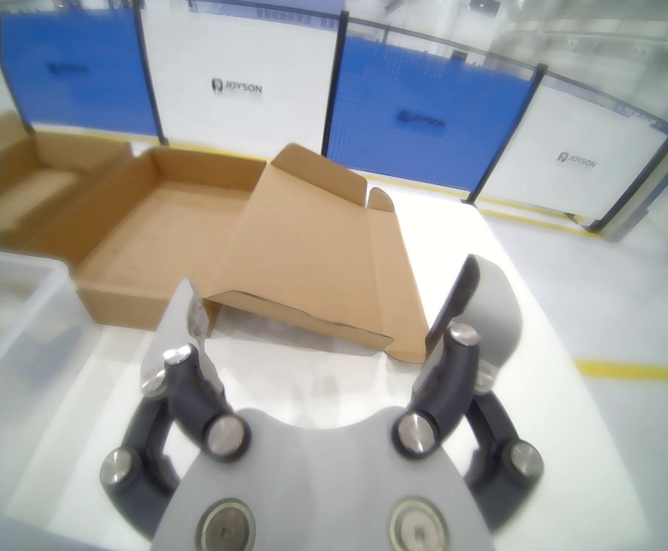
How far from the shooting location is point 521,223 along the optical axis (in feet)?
7.651

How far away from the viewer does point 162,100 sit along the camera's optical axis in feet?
6.695

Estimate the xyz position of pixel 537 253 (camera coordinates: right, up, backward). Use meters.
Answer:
(1.780, 0.112, -2.027)

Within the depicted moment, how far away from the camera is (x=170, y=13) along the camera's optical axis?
163.5 cm

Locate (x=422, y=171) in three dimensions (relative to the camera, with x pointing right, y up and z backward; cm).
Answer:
(90.2, 88.1, -230.9)

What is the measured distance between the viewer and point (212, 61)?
6.003 feet

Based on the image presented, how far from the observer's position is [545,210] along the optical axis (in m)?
2.531

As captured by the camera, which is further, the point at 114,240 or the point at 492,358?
the point at 114,240

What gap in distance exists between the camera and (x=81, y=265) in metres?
0.321

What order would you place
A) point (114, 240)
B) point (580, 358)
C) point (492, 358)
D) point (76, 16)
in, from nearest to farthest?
point (492, 358) < point (114, 240) < point (580, 358) < point (76, 16)

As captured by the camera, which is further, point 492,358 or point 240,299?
point 240,299

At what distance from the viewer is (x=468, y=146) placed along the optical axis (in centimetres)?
211.4

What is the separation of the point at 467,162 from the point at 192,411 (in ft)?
8.859

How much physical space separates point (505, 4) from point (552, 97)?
78.7cm

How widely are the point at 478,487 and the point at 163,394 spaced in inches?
3.71

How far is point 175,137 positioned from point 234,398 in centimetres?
273.2

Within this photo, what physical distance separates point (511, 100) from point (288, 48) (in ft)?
5.732

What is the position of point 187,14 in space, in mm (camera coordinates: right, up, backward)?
(-975, 1783, -1635)

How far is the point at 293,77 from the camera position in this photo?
1.865 meters

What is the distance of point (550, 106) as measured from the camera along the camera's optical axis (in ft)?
6.057

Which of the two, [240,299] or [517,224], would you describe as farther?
[517,224]

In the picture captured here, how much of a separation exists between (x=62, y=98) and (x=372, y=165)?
2870 millimetres

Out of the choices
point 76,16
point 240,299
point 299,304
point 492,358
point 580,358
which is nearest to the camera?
point 492,358
